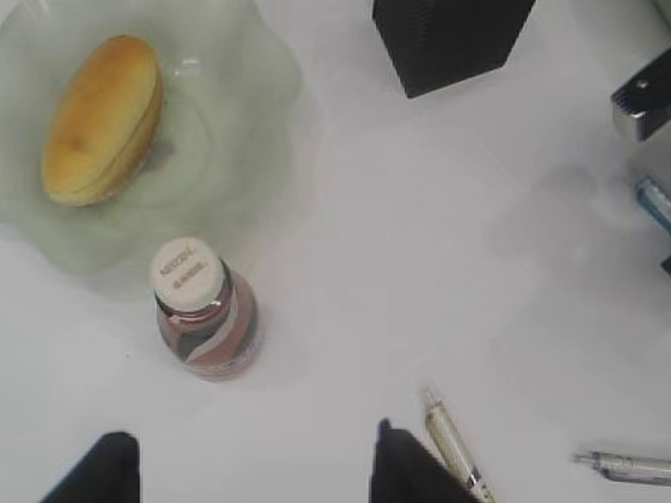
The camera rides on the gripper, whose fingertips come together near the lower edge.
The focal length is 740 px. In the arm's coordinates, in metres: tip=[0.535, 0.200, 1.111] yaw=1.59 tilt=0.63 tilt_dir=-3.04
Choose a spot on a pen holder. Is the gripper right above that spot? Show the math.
Pen holder: at (444, 35)
Going straight down, the gripper lands at: (280, 483)
Offset right in the image: about 0.100 m
Offset up in the image: about 0.265 m
Image right, in the arm's axes = (cos(yaw), sin(yaw)) = (cos(1.59), sin(1.59)) = (-0.019, 1.000)
Image up, in the arm's axes = (-sin(yaw), cos(yaw)) = (-1.000, -0.019)
Move = offset right * image right + offset up * image up = 0.100 * (-0.019, 1.000) + 0.265 * (-1.000, -0.019) = (-0.267, 0.095) m
New position = tip + move = (0.535, 0.200) + (-0.267, 0.095) = (0.268, 0.295) m
Length of the move = sqrt((-0.267)^2 + 0.095^2) = 0.283 m
Lined up (within 0.02 m)? 0.283 >= 0.02, so no
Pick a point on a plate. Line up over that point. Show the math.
Plate: at (206, 181)
Going straight down, the gripper lands at: (280, 483)
Offset right in the image: about -0.051 m
Offset up in the image: about 0.200 m
Image right, in the arm's axes = (cos(yaw), sin(yaw)) = (cos(1.59), sin(1.59)) = (-0.019, 1.000)
Image up, in the arm's axes = (-sin(yaw), cos(yaw)) = (-1.000, -0.019)
Move = offset right * image right + offset up * image up = -0.051 * (-0.019, 1.000) + 0.200 * (-1.000, -0.019) = (-0.199, -0.055) m
New position = tip + move = (0.535, 0.200) + (-0.199, -0.055) = (0.336, 0.145) m
Length of the move = sqrt((-0.199)^2 + (-0.055)^2) = 0.206 m
Lined up to begin with (within 0.02 m)? 0.206 >= 0.02, so no
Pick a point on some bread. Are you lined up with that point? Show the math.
Bread: at (107, 116)
Going straight down, the gripper lands at: (280, 483)
Offset right in the image: about -0.106 m
Offset up in the image: about 0.218 m
Image right, in the arm's axes = (cos(yaw), sin(yaw)) = (cos(1.59), sin(1.59)) = (-0.019, 1.000)
Image up, in the arm's axes = (-sin(yaw), cos(yaw)) = (-1.000, -0.019)
Move = offset right * image right + offset up * image up = -0.106 * (-0.019, 1.000) + 0.218 * (-1.000, -0.019) = (-0.216, -0.110) m
New position = tip + move = (0.535, 0.200) + (-0.216, -0.110) = (0.319, 0.090) m
Length of the move = sqrt((-0.216)^2 + (-0.110)^2) = 0.242 m
Lined up (within 0.02 m)? 0.242 >= 0.02, so no
